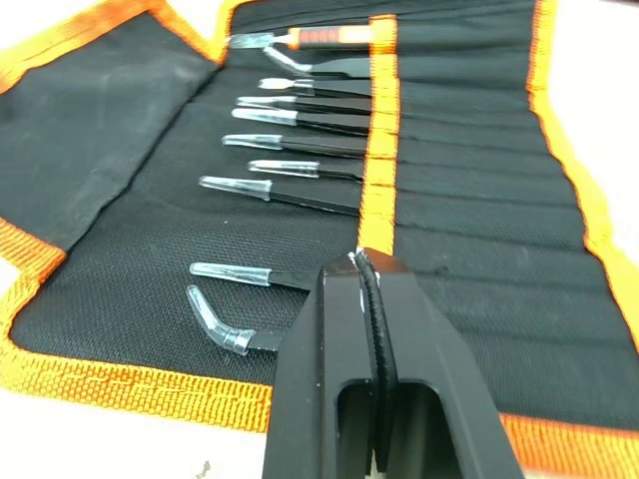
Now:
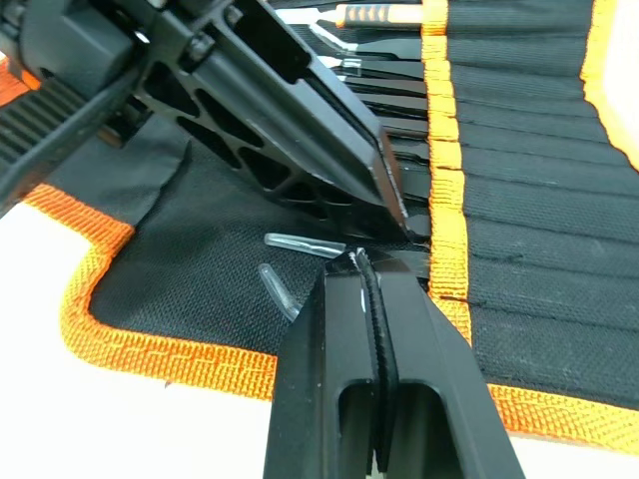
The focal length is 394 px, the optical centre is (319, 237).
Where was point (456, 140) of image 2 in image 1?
[393, 157]
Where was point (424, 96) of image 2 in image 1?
[369, 113]
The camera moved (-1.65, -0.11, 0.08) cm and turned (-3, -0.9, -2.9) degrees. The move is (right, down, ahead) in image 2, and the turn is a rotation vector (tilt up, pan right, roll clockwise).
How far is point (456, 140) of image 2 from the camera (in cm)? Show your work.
Same point in image 1: (393, 157)
Lens distortion: small
Without the rotation = (393, 157) rotated by (3, 0.9, 2.9) degrees = (405, 139)
Parallax in x = 405 − 456 = -51 px
Pixels from centre = 405 − 319 = 86 px
Depth = (focal length × move right − pixels from centre × move ahead) ÷ parallax = (394 × (-1.65) − 86 × 0.08) ÷ (-51) = (-650.1 − 6.88) ÷ (-51) = -656.98 ÷ (-51) = 12.9 cm
